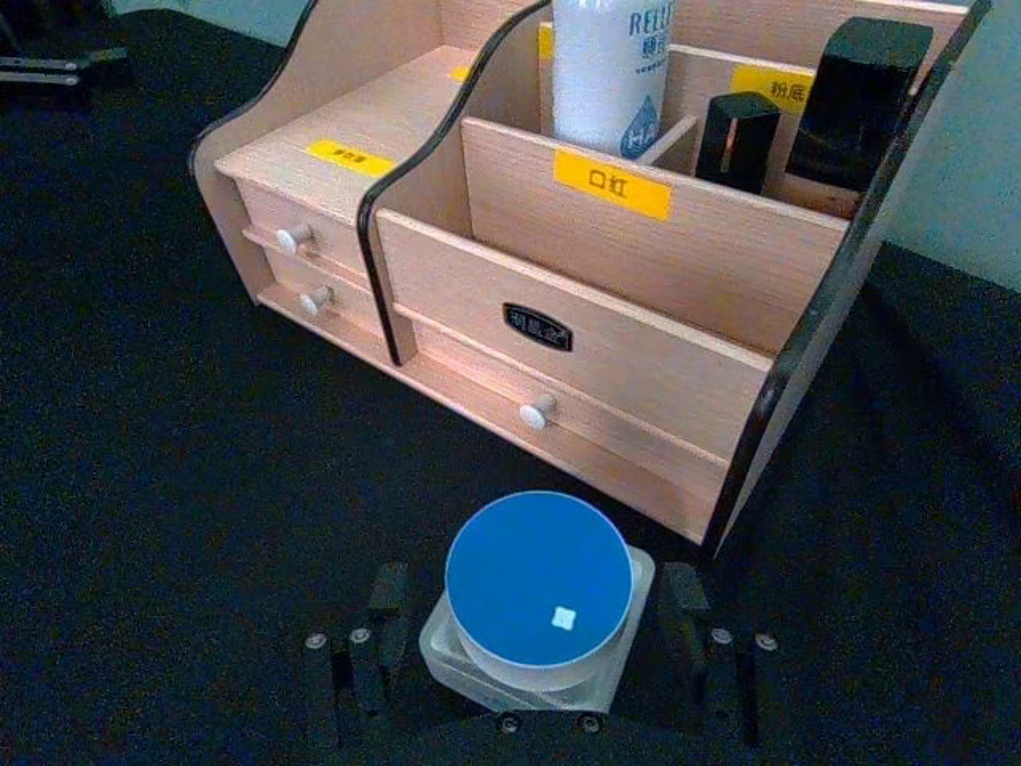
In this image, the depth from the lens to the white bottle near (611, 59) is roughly 22.3 centimeters.
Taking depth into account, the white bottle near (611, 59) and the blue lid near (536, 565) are 17.5 centimeters apart.
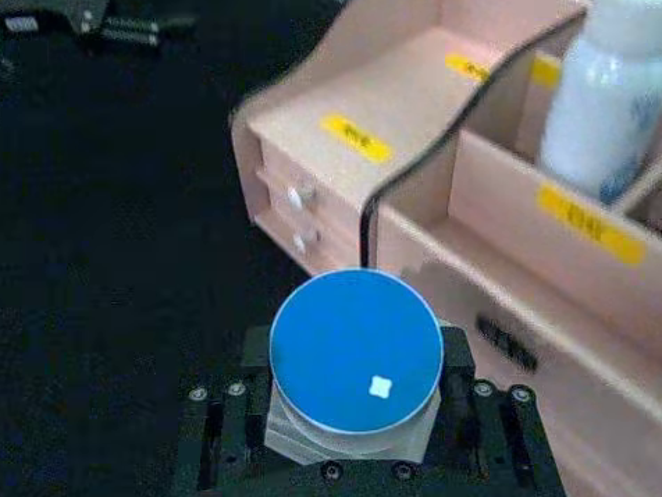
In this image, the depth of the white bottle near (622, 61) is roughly 20.9 centimeters.
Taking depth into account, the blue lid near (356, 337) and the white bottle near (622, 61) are 15.0 centimeters apart.
